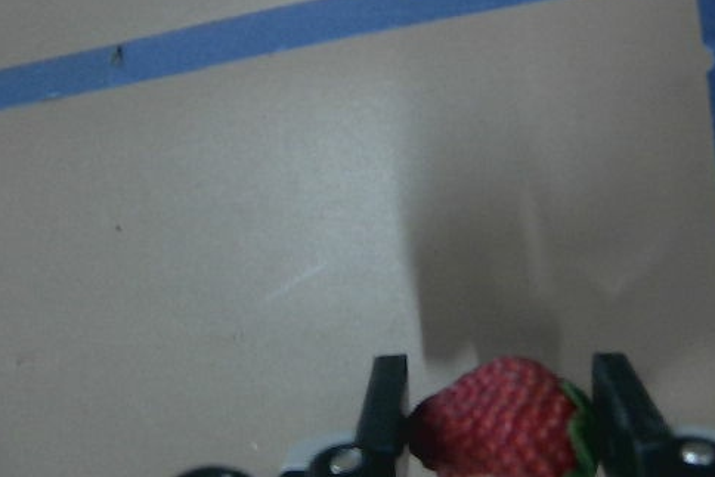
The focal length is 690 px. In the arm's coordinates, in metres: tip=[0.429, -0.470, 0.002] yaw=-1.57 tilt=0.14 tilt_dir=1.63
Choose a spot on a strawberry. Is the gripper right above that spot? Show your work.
Strawberry: pixel (507, 434)
Where the gripper would land: (500, 395)
Error right in the picture ≈ 0.004 m
Error up in the picture ≈ 0.008 m (as if seen from straight overhead; perspective puts the point's pixel below the landing spot)
Picture right, in the arm's axes = (cos(yaw), sin(yaw)) = (cos(-1.57), sin(-1.57)) = (0.001, -1.000)
Picture up, in the arm's axes = (-sin(yaw), cos(yaw)) = (1.000, 0.001)
Move = error right × picture right + error up × picture up = 0.004 × (0.001, -1.000) + 0.008 × (1.000, 0.001) = (0.008, -0.004) m
Goal = tip + move = (0.429, -0.470) + (0.008, -0.004) = (0.437, -0.474) m
Length of the move = √(0.008² + (-0.004)²) = 0.009 m
Lined up (within 0.02 m)? 0.009 < 0.02, so yes
